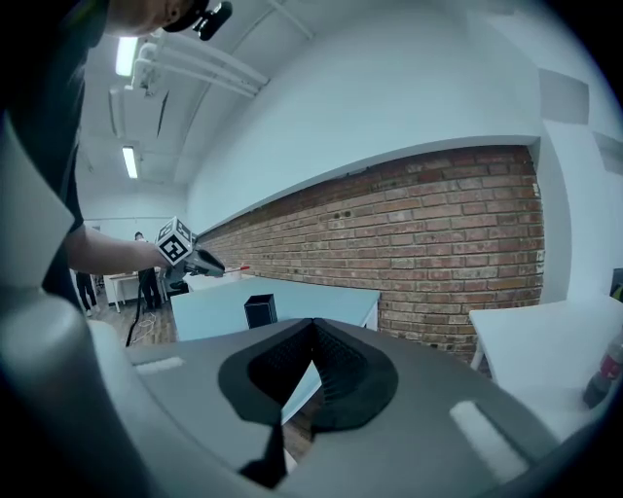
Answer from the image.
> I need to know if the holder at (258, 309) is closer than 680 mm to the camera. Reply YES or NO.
YES.
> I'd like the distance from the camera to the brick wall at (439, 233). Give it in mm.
550 mm.
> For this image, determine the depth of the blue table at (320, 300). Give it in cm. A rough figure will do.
72 cm.
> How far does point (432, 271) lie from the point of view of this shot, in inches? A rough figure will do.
23 in.
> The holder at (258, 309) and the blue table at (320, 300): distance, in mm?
352 mm.
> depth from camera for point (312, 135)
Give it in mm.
751 mm.
